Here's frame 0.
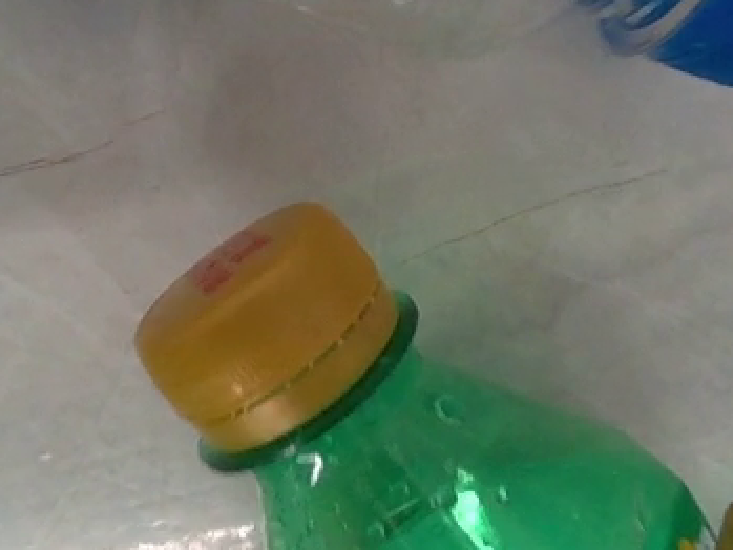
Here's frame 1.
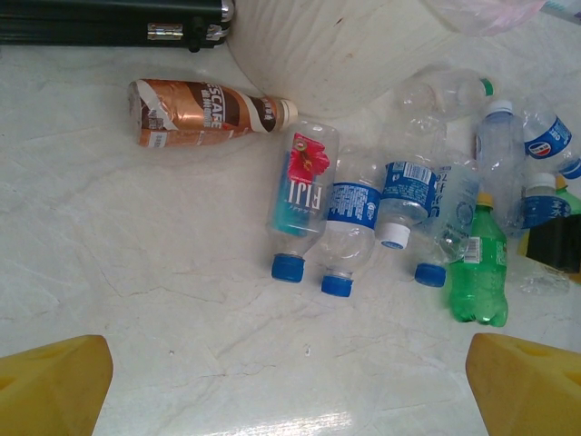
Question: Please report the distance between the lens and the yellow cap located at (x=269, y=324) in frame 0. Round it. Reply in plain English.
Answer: Roughly 0.09 m.

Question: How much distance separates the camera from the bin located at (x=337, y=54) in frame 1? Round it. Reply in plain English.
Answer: About 0.30 m from the camera.

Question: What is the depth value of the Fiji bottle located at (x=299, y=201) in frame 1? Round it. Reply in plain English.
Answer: 0.34 m or so.

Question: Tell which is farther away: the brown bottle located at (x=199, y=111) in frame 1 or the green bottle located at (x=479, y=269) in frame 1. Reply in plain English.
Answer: Farther: the green bottle

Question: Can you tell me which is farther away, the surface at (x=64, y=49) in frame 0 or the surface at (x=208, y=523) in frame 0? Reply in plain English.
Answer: The surface at (x=208, y=523) in frame 0 is more distant.

